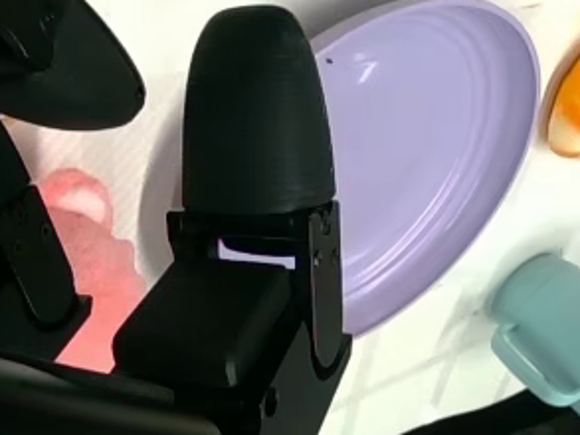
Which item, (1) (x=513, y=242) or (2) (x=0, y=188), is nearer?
(2) (x=0, y=188)

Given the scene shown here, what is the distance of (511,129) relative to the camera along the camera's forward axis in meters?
0.397

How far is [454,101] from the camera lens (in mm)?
382

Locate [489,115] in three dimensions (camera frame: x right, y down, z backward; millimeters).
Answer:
(98, -50, -392)

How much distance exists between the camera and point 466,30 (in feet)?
1.134

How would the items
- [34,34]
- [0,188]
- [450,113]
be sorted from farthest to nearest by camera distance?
[450,113] > [0,188] > [34,34]

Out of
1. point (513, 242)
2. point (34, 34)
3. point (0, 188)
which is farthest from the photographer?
point (513, 242)

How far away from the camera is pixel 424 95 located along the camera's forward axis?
0.369 metres

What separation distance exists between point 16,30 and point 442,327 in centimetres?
48.0

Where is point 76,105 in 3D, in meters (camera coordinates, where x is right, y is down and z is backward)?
(-0.030, -0.016, -0.109)

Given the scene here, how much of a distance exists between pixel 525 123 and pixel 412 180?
0.200 feet

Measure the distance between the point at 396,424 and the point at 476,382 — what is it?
0.257ft

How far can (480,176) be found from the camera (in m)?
0.414

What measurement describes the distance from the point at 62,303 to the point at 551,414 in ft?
3.401

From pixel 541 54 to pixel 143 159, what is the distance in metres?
0.222

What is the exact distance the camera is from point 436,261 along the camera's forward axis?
1.417 ft

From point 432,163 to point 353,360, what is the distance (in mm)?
156

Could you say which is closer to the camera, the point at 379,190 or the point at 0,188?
the point at 0,188

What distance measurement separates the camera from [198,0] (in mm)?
279

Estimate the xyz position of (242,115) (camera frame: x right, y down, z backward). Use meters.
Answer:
(-0.008, -0.016, -0.123)

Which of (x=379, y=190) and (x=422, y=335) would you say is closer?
(x=379, y=190)

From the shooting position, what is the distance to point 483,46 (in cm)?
35.6

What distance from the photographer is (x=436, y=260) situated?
1.416ft
